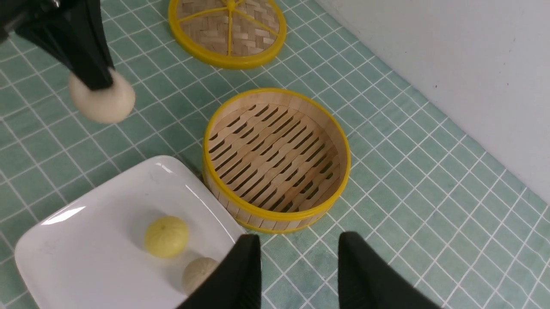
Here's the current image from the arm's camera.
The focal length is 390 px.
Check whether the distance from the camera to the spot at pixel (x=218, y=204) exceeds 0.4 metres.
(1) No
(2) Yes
(2) Yes
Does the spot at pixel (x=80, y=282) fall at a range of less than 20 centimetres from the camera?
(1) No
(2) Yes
(1) No
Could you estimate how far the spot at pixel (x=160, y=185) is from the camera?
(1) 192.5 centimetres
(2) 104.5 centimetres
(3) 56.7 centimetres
(3) 56.7 centimetres
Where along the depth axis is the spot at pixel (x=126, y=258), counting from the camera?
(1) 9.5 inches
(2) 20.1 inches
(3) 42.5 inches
(2) 20.1 inches
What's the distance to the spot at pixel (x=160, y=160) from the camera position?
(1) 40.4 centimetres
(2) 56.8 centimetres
(2) 56.8 centimetres
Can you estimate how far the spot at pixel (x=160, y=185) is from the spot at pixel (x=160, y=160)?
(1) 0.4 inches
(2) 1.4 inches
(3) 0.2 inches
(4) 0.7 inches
(2) 1.4 inches
